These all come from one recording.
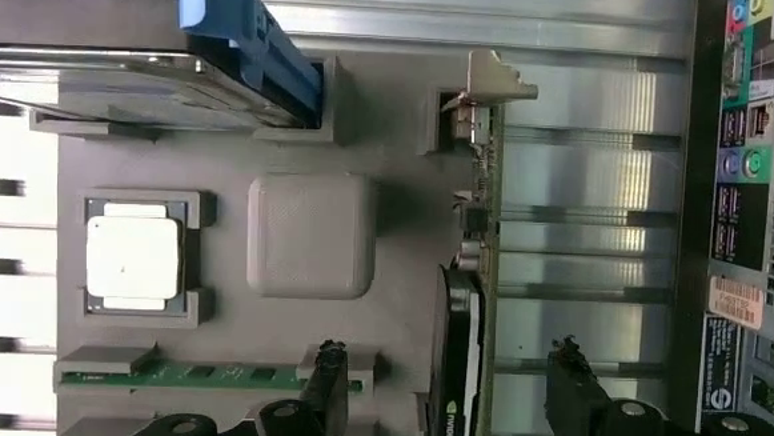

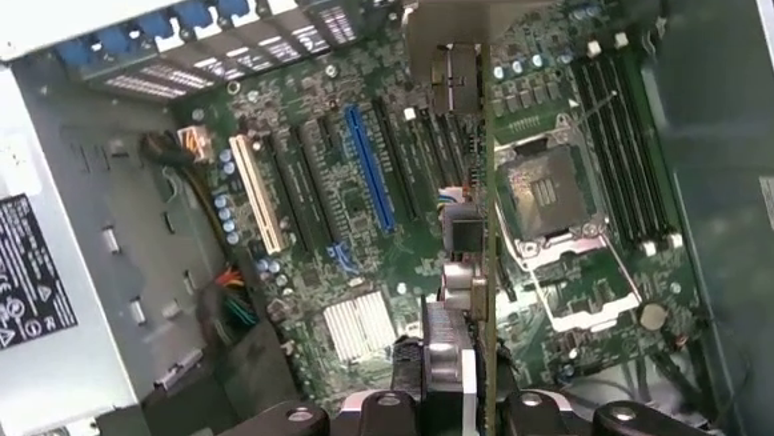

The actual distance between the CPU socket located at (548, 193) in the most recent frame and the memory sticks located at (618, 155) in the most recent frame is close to 0.06 m.
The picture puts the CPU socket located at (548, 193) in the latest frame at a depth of 0.38 m.
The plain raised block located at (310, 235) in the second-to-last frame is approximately 0.03 m in width.
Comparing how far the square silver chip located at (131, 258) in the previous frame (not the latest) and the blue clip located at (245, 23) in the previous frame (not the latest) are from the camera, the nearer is the blue clip.
